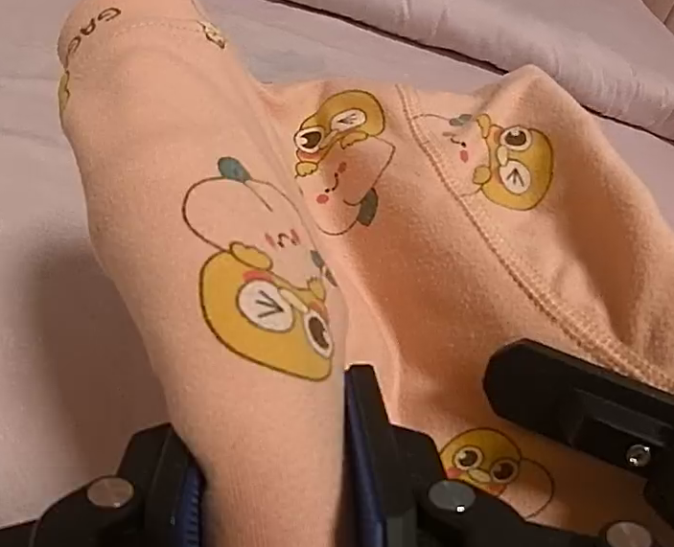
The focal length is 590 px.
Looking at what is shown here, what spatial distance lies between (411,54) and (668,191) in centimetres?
32.1

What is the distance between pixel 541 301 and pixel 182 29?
0.377ft

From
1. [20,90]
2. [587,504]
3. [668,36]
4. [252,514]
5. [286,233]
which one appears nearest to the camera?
[252,514]

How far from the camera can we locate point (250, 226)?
10.7 centimetres

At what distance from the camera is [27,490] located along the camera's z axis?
173 millimetres

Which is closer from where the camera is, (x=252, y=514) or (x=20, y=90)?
(x=252, y=514)

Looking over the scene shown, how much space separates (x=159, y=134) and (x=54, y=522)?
0.075 meters

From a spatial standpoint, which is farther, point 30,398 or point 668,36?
point 668,36

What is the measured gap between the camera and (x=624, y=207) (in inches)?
5.99

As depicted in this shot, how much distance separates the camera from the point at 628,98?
0.598 metres

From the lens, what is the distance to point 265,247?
10.7 centimetres

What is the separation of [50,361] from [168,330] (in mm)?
142

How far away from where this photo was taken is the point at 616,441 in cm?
12.2

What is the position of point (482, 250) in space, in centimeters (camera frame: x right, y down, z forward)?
(3.9, -0.6, 15.4)

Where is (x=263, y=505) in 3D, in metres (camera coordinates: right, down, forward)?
(-0.011, 0.036, 0.086)

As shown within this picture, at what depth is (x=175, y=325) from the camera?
95 millimetres

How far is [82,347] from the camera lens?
218 millimetres

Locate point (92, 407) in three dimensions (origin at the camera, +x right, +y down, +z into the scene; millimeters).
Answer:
(-91, 52, 204)

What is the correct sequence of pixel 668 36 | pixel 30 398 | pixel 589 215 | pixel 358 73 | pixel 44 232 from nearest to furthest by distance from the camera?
pixel 589 215 < pixel 30 398 < pixel 44 232 < pixel 358 73 < pixel 668 36

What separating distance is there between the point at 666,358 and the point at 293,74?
0.338 metres

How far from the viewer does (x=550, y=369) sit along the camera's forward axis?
133 millimetres

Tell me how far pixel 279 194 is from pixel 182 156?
0.072 ft
